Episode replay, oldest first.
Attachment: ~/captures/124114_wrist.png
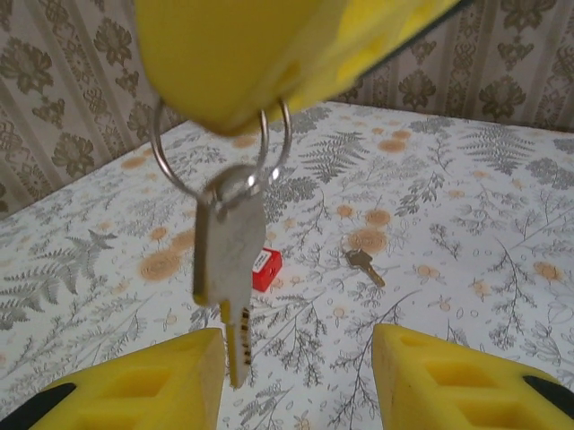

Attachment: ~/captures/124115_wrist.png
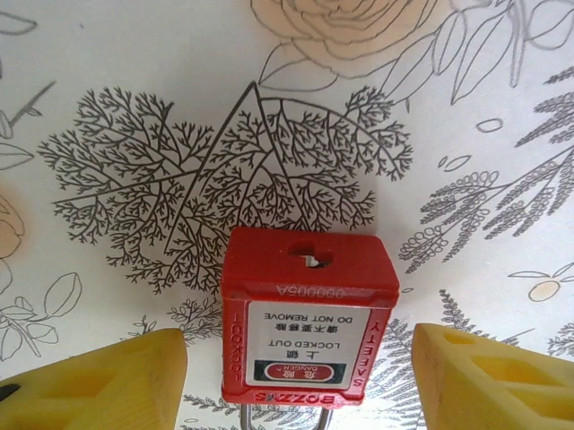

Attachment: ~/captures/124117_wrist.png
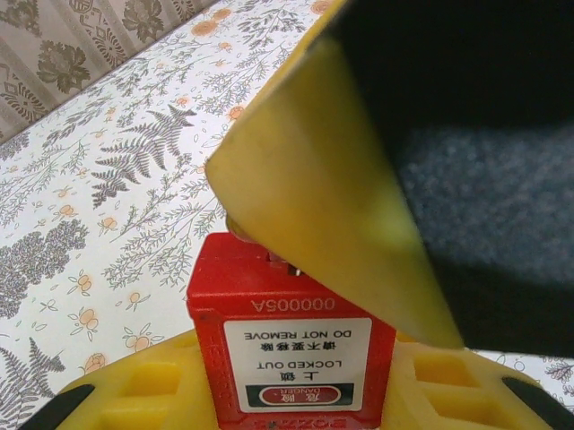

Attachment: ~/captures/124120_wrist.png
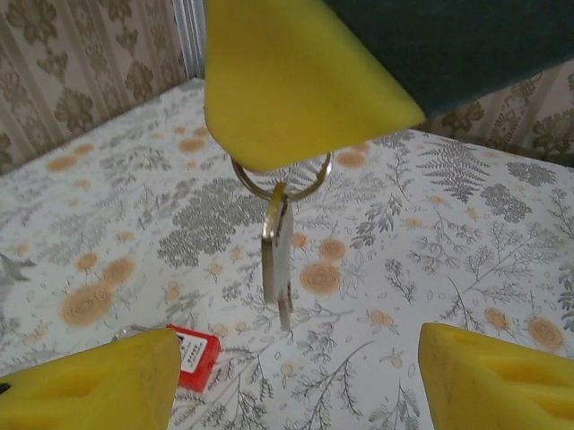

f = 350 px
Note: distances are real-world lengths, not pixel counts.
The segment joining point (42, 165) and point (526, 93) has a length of 70.5 cm.
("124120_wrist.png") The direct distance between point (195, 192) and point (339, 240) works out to 19.3 cm.
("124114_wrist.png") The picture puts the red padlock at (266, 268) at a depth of 32.3 cm.
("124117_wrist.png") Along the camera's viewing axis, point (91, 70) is 51.3 cm out.
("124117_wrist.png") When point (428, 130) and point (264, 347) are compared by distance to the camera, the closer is point (428, 130).
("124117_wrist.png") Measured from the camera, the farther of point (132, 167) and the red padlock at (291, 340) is point (132, 167).
